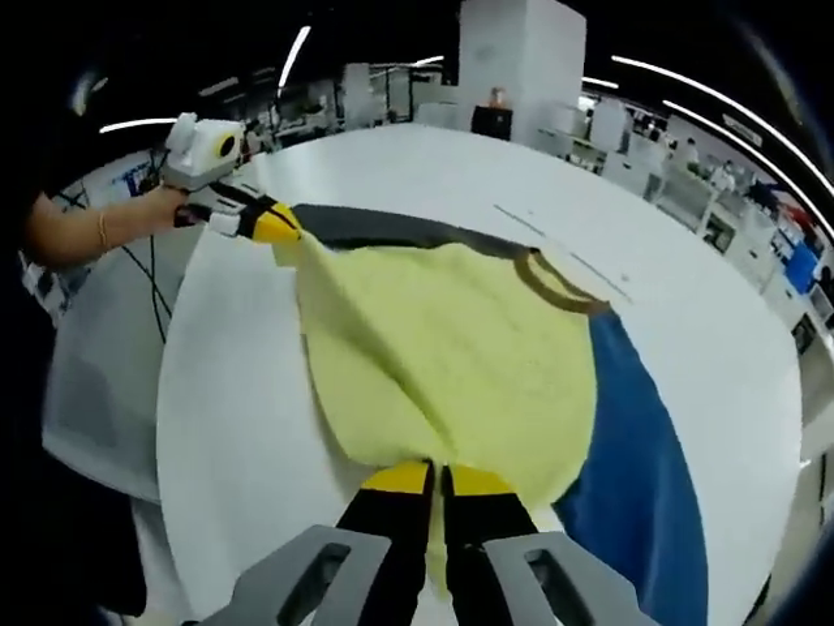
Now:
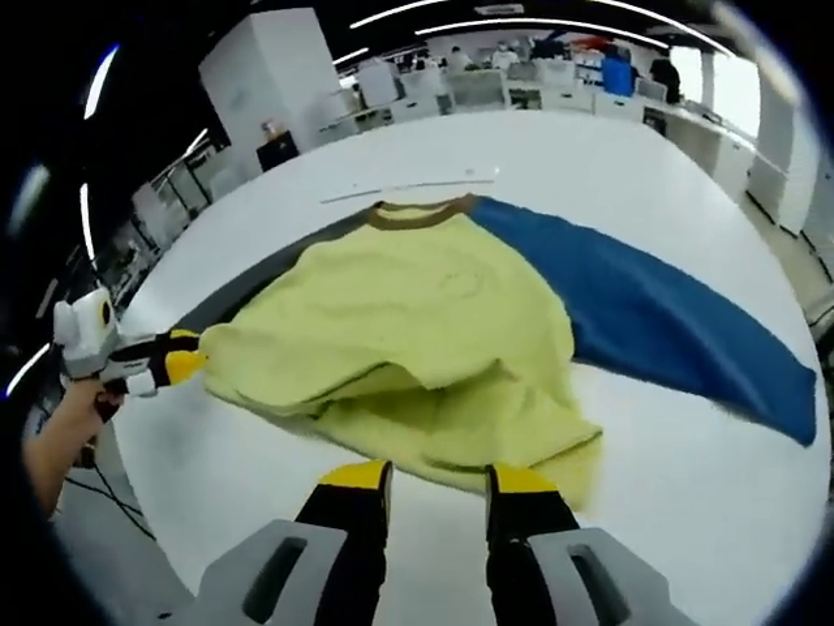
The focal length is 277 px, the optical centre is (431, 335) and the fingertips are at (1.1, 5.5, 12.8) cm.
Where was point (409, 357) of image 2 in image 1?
[450, 402]
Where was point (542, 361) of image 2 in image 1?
[535, 488]
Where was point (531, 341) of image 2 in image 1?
[538, 468]
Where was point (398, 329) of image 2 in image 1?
[461, 370]
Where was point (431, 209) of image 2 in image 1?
[569, 292]
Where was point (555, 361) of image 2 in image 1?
[541, 496]
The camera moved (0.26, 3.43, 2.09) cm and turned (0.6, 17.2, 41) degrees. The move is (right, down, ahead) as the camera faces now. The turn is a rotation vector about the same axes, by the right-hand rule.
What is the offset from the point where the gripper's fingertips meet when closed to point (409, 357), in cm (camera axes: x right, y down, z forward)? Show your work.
In image 1: (450, 402)
Lens distortion: small
Without the rotation = (450, 402) rotated by (-0.6, -17.2, -41) degrees = (414, 404)
Disparity in y = 404 - 357 = 47 px
Pixels from centre = 404 - 335 = 69 px
Depth = (focal length · move down - pixels from centre · move ahead) / disparity = (277 · 3.43 - 69 · 2.09) / 47 = (950.11 - 144.21) / 47 = 805.9 / 47 = 17.1 cm
Right of the camera = (x - centre x) · depth / focal length = (409 - 431) · 17.1 / 277 = -1.4 cm
Down from the camera = (y - centre y) · depth / focal length = (357 - 335) · 17.1 / 277 = 1.4 cm
Offset = (right, down, depth) - fingertips = (-1.4, 1.4, 17.1) - (1.1, 5.5, 12.8) = (-2.5, -4.1, 4.3) cm
Between the fingers? no
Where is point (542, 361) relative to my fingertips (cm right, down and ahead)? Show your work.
In image 1: (535, 488)
Lens distortion: too large to triangulate
Depth ≈ 15.0 cm
Right of the camera ≈ 6.4 cm
Down from the camera ≈ 1.5 cm
Offset = (right, down, depth) - fingertips = (6.4, 1.5, 15.0) - (1.1, 5.5, 12.8) = (5.3, -4.0, 2.2) cm
Between the fingers? no
